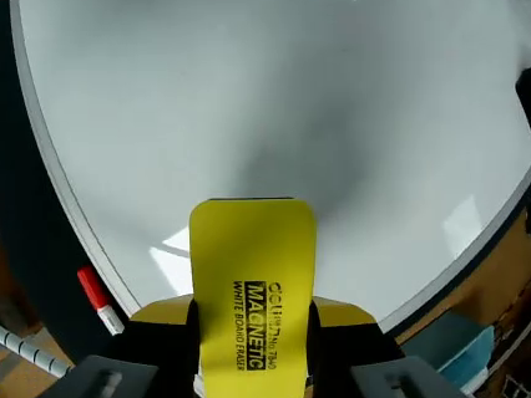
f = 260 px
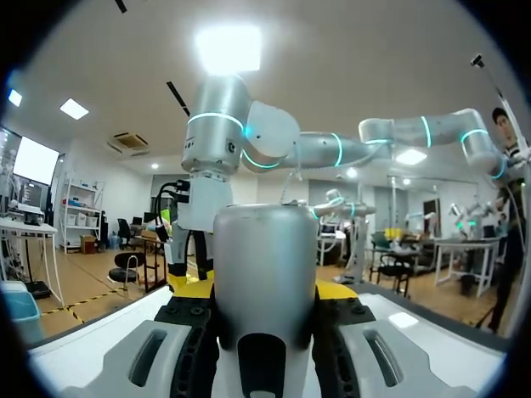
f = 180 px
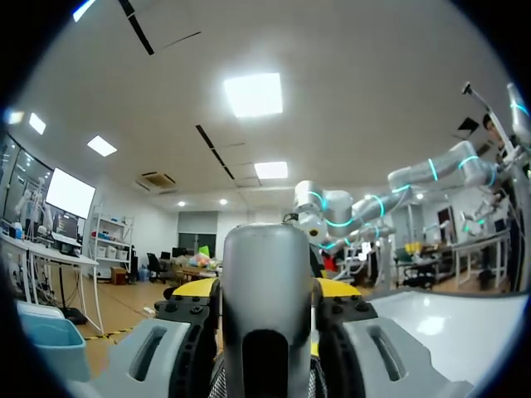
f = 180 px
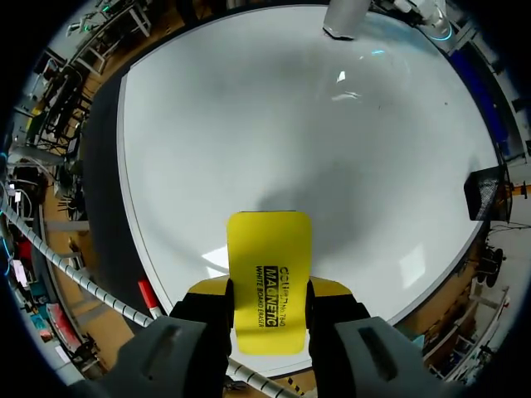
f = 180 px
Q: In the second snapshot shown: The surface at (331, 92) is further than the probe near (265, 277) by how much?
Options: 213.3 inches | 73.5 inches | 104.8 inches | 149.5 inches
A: 73.5 inches
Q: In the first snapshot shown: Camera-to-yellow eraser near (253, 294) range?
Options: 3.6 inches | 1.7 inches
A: 3.6 inches
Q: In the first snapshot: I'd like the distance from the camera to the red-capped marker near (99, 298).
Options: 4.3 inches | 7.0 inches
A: 7.0 inches
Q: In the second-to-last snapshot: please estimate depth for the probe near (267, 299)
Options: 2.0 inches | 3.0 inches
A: 3.0 inches
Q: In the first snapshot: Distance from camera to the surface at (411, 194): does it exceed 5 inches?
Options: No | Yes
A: Yes
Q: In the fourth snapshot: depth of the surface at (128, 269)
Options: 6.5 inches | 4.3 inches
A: 6.5 inches
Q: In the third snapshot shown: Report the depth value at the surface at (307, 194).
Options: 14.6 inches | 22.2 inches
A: 22.2 inches
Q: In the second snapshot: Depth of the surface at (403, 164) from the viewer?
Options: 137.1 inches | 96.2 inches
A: 137.1 inches
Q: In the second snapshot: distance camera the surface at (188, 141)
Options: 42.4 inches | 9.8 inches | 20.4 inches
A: 9.8 inches
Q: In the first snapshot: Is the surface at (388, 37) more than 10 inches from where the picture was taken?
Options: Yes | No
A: No
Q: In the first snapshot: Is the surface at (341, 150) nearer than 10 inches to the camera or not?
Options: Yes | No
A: Yes
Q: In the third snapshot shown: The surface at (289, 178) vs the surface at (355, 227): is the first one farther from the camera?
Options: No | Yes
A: Yes
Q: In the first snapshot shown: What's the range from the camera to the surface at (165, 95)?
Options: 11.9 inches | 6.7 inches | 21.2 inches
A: 6.7 inches
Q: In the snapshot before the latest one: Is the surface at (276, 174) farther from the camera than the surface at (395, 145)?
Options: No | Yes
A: Yes
